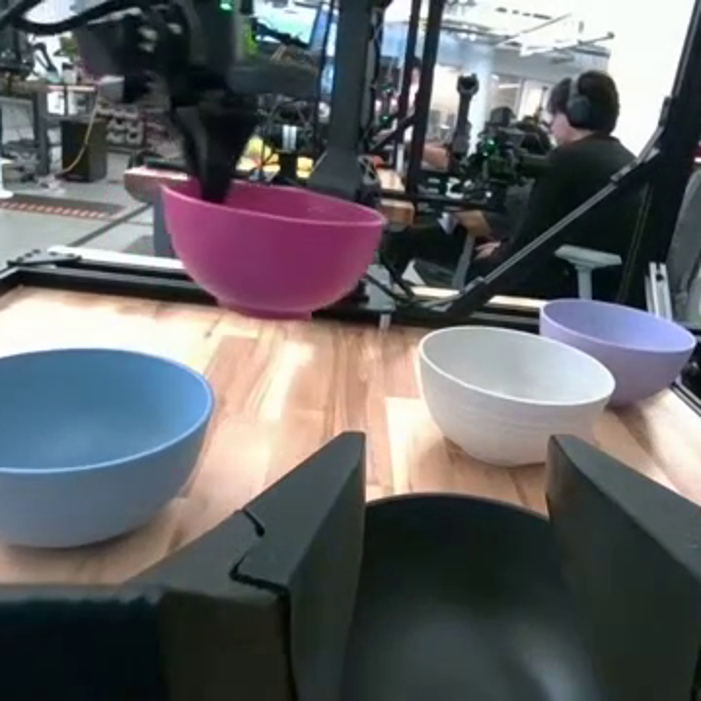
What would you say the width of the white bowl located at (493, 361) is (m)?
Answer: 0.129
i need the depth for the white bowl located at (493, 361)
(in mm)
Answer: 555
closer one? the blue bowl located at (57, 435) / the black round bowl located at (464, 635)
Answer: black round bowl
